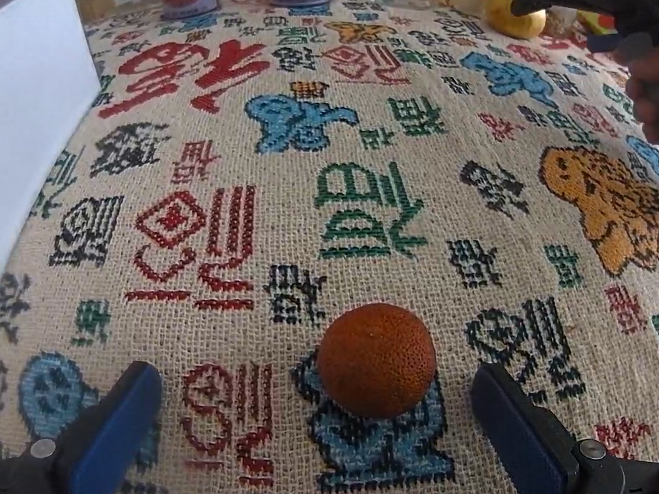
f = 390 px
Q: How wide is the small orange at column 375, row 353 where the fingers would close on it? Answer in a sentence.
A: It's about 31 mm across.
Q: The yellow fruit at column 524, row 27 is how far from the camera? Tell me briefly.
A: About 282 mm.
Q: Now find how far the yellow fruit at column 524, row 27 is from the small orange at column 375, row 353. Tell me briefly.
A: ~363 mm
